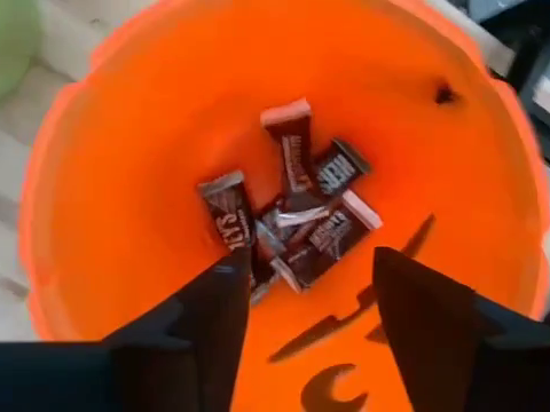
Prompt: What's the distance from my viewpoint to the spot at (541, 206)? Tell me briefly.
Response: Depth: 117 mm.

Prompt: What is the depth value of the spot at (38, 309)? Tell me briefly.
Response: Around 123 mm.

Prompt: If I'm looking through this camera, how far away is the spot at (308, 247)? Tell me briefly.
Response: Somewhere near 249 mm.

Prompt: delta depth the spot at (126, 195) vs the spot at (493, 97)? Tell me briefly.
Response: Just about 56 mm.

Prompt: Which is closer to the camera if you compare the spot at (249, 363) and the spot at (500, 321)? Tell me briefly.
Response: It looks like the spot at (500, 321) is nearer.

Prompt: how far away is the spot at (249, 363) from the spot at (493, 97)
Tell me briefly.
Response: That's roughly 167 mm.

